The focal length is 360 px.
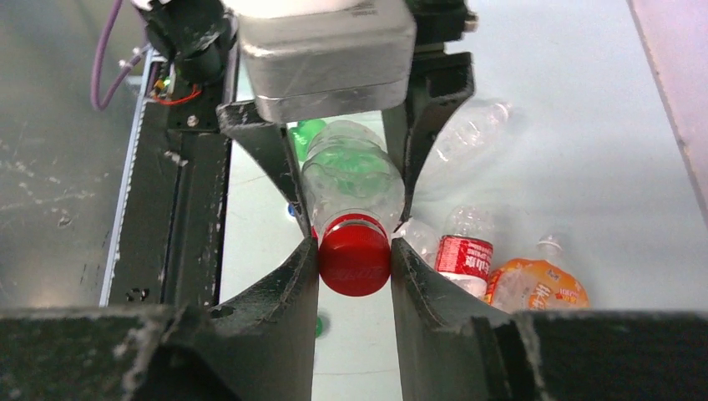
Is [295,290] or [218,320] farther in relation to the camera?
[295,290]

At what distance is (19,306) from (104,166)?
0.602 ft

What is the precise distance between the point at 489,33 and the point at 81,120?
641mm

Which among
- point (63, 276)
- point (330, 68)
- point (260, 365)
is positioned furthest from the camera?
point (63, 276)

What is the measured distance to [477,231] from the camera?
435 millimetres

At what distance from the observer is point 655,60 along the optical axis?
0.641m

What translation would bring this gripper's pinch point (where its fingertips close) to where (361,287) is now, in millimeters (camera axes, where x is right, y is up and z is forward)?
(3, -17, -3)

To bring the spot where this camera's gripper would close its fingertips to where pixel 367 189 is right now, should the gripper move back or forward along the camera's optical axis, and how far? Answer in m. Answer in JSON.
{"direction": "forward", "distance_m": 0.036}

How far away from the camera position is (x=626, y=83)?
0.613 meters

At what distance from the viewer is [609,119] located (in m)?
0.584

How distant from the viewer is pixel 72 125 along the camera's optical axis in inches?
18.87

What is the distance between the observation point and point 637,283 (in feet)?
1.632

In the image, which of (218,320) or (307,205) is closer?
(218,320)

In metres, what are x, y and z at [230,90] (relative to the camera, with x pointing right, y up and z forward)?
(-0.186, 0.162, 0.527)

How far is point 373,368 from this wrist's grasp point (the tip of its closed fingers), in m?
0.332

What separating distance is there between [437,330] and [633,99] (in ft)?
2.416

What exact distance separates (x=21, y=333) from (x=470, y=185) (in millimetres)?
521

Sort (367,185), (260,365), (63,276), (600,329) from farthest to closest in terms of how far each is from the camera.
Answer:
(63,276) > (367,185) > (260,365) > (600,329)

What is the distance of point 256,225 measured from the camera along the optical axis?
1.530 feet

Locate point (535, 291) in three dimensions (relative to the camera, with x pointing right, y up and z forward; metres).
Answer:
(0.213, -0.108, 0.426)

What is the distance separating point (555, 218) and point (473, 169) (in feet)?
0.448

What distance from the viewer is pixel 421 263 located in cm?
11.1

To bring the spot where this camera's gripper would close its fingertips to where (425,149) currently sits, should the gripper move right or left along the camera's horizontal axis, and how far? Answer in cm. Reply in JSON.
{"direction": "right", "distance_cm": 3.7}

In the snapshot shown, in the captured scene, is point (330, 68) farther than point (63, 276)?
No

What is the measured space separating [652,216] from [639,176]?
6.5 centimetres

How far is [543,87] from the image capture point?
0.588 m

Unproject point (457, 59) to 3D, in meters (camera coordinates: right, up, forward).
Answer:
(0.040, 0.056, 0.142)
